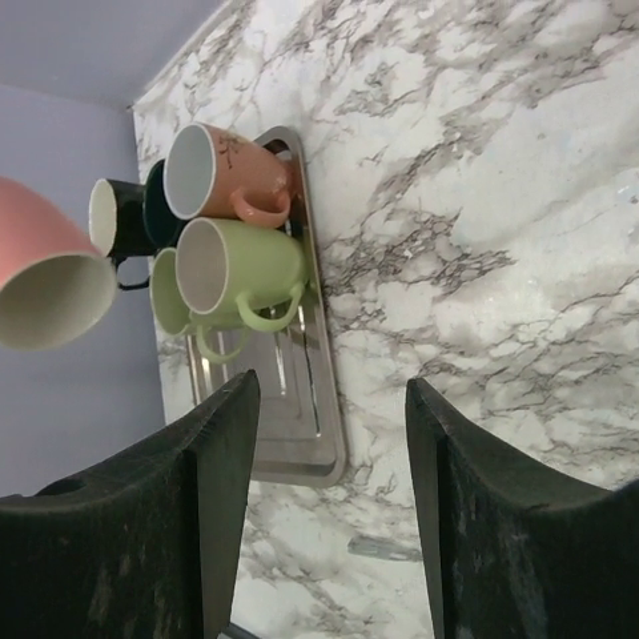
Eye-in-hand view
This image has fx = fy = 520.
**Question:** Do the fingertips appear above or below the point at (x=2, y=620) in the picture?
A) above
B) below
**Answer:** A

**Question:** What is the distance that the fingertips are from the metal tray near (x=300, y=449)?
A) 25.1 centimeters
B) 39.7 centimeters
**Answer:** B

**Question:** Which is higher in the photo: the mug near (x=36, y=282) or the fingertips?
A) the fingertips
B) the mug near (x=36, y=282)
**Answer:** B

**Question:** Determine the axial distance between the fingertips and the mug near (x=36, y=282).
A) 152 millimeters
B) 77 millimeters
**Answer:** A

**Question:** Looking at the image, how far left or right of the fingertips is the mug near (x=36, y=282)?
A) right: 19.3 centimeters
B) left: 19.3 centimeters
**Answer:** B

